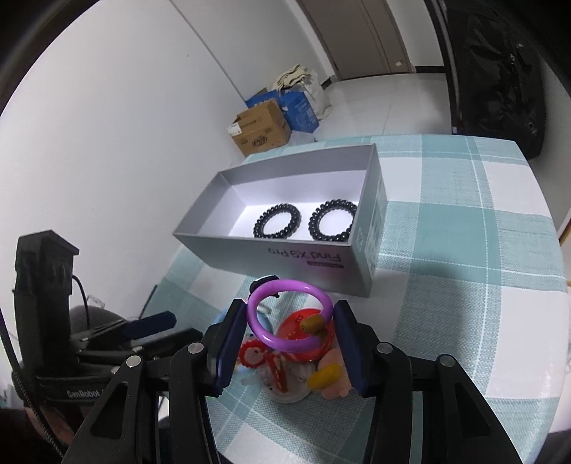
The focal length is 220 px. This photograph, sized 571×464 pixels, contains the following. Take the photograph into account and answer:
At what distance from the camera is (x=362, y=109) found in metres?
1.229

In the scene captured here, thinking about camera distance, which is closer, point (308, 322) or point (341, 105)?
point (308, 322)

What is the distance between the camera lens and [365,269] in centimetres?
12.7

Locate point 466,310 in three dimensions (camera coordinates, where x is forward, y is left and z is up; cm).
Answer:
(10.3, -11.2, -4.0)

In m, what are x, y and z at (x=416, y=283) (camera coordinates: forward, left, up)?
(0.133, -0.086, -0.025)

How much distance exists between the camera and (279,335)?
14.8cm

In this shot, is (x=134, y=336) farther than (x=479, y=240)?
Yes

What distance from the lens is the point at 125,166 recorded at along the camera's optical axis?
2.258 feet

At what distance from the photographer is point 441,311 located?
113 millimetres

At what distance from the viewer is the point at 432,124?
2.797 ft

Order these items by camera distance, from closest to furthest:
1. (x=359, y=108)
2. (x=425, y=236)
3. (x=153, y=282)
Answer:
(x=425, y=236), (x=153, y=282), (x=359, y=108)

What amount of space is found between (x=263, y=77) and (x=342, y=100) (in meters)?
0.655

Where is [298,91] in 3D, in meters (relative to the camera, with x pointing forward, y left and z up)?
(1.134, -0.045, 0.988)

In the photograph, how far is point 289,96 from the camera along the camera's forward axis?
109.6 cm

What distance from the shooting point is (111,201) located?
2.207ft

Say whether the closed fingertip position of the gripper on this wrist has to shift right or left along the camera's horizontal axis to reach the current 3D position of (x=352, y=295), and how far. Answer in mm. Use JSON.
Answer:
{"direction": "right", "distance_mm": 43}

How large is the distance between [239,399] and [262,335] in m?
0.080

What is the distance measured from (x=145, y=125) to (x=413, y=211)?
1.059 meters

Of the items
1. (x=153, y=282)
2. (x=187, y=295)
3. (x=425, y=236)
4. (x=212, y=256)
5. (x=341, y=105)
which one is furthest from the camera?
(x=341, y=105)

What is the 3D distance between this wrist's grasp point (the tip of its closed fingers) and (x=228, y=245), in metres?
0.067

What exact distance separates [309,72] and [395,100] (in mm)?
620

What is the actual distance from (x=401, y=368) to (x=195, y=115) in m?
1.212

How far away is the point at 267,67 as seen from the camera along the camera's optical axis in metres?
1.184

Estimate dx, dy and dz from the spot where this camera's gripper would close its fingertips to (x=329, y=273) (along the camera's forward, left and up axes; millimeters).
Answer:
(5, -23, 20)

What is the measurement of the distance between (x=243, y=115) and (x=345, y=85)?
1349mm

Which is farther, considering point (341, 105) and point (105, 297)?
point (341, 105)

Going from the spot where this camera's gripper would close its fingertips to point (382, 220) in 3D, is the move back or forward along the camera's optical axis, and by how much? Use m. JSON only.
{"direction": "forward", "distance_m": 0.038}
